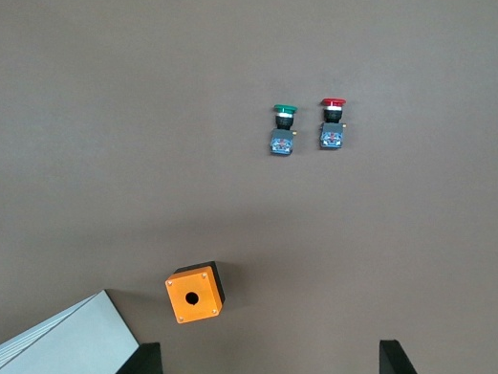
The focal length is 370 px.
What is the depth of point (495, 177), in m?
0.64
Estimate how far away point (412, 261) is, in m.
0.66
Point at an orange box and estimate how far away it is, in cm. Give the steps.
Location: (194, 288)
Edge pixels: (170, 299), (221, 286)
Size in the image = sqrt((221 - 170)^2 + (299 - 286)^2) = 53 px
Real size: about 8.5 cm
Distance = focal length * real size / size in the image = 370 * 8.5 / 53 = 59.3 cm
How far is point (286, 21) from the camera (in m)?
0.59
